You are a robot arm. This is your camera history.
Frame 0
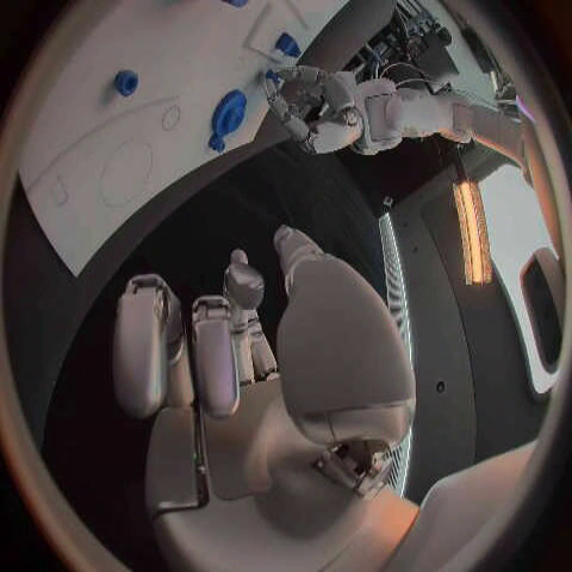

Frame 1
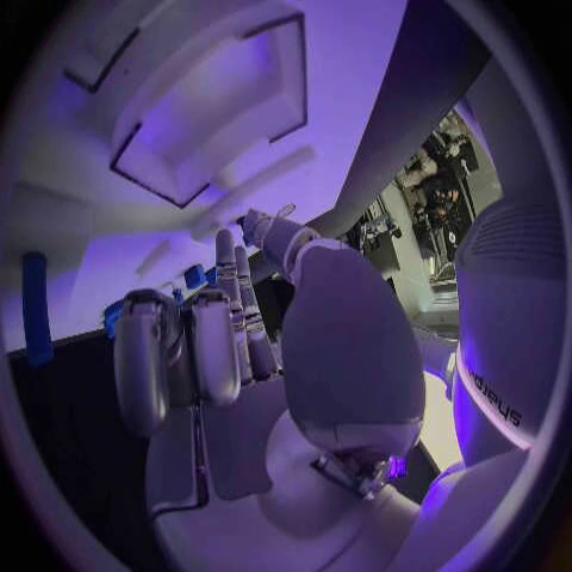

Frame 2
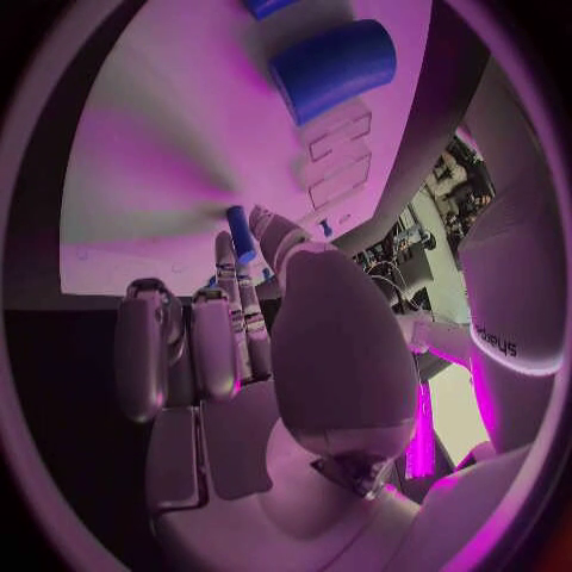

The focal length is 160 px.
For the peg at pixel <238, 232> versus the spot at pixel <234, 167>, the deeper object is the peg at pixel <238, 232>.
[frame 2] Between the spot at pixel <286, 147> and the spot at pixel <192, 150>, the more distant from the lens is the spot at pixel <286, 147>.
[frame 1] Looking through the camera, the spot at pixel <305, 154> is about 9.9 cm away.
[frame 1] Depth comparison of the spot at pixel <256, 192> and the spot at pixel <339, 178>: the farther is the spot at pixel <339, 178>.
